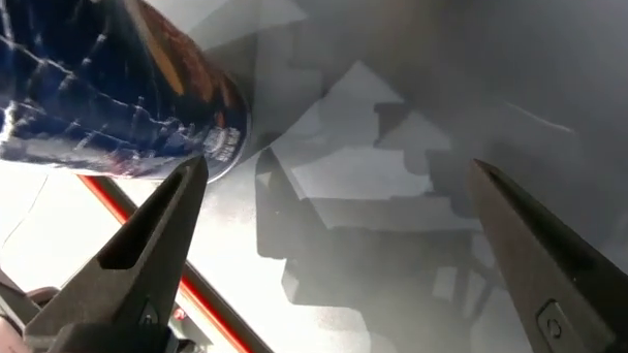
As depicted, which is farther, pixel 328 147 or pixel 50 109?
pixel 328 147

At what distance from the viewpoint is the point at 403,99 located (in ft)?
0.646

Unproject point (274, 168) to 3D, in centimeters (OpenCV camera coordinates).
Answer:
(-2.3, -0.4, 19.3)

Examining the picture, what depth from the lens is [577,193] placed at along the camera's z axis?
18.7cm

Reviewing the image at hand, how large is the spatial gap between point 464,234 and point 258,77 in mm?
149

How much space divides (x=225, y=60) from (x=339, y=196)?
0.106 meters

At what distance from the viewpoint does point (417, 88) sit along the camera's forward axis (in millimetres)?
198

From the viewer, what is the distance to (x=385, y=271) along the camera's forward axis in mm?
184

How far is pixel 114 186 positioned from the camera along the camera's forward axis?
192mm

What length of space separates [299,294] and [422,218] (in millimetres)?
81

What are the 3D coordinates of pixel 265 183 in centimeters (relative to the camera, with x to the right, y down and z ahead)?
(-2.7, 0.4, 19.2)

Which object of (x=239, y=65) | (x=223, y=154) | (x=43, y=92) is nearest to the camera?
(x=43, y=92)

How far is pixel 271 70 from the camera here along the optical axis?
20.1 centimetres

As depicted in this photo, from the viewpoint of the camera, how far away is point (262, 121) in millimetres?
197

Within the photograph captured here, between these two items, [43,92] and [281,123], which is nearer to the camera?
[43,92]

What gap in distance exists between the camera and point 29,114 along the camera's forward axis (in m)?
0.067

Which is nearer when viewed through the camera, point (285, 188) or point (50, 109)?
point (50, 109)

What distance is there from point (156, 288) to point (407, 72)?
0.175 m

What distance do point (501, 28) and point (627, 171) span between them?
10.9 centimetres

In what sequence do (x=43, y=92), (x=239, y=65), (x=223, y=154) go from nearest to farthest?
(x=43, y=92) < (x=223, y=154) < (x=239, y=65)

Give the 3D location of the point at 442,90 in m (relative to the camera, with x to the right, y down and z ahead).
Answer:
(0.076, -0.051, 0.197)

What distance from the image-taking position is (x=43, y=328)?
2.45 inches

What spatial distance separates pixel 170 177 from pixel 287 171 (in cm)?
9.2
